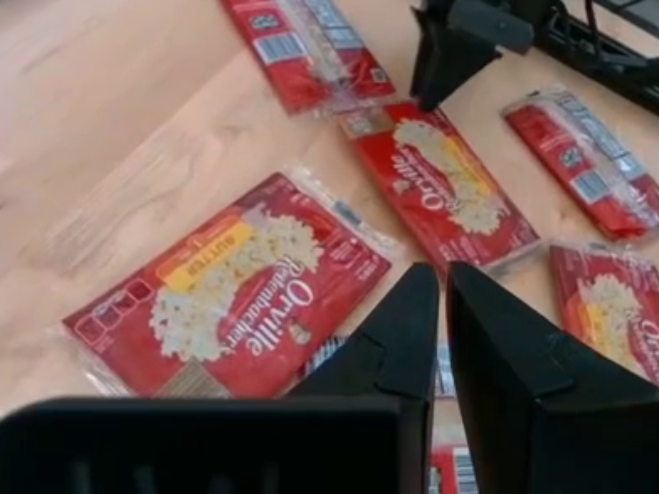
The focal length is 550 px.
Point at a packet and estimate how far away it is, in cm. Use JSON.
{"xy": [471, 227], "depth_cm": 39.8}
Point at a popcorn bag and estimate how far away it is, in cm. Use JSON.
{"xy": [303, 39], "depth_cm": 46.0}
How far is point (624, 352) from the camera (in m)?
0.38
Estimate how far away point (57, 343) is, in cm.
27.6
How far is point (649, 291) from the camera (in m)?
0.42
